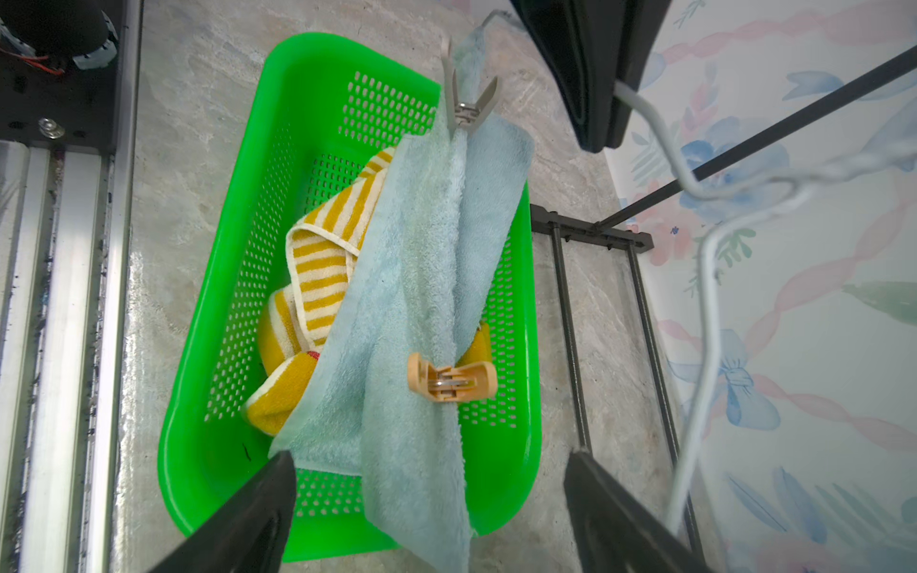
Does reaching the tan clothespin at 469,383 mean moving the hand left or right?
Right

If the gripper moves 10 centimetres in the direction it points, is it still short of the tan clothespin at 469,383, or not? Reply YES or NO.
NO

